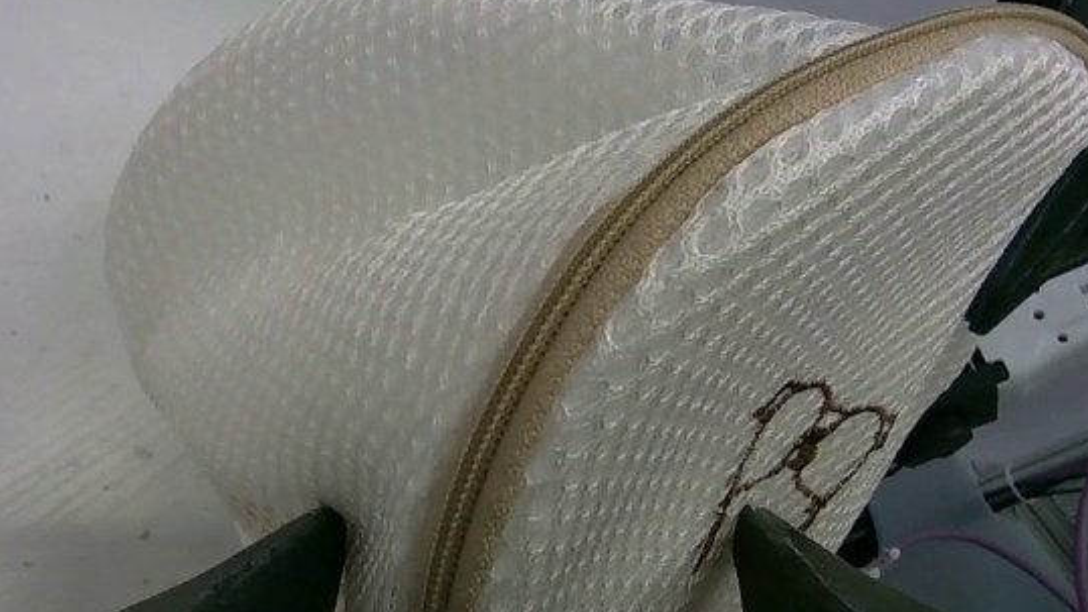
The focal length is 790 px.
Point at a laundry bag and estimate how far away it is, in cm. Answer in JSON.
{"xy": [527, 273], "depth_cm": 10.3}
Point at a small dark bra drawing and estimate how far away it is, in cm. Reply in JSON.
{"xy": [832, 417], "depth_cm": 14.4}
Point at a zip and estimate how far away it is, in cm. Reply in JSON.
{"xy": [909, 47], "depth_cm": 10.9}
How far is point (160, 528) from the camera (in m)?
0.260
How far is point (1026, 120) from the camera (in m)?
0.121
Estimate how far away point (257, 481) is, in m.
0.139
